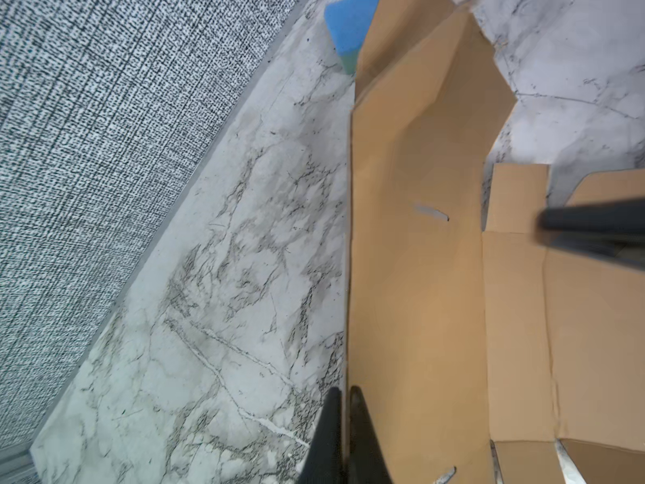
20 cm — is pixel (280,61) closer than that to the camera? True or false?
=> false
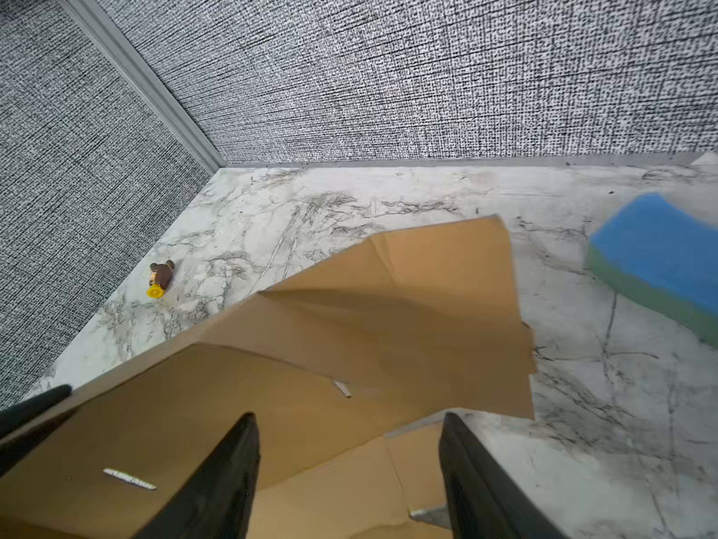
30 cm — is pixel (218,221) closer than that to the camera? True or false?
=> false
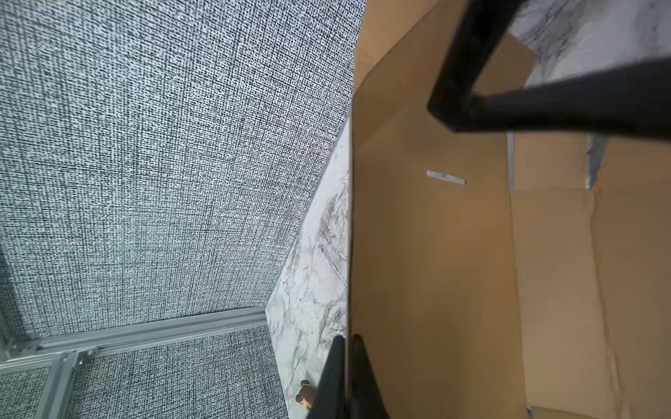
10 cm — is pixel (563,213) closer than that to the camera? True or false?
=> false
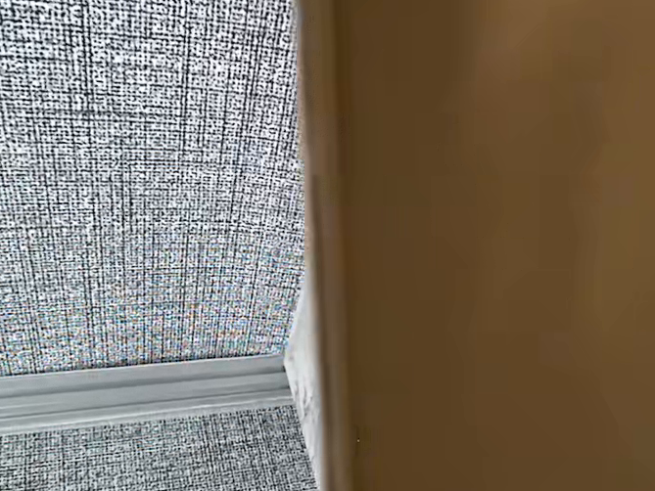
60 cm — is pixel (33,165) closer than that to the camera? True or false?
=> true
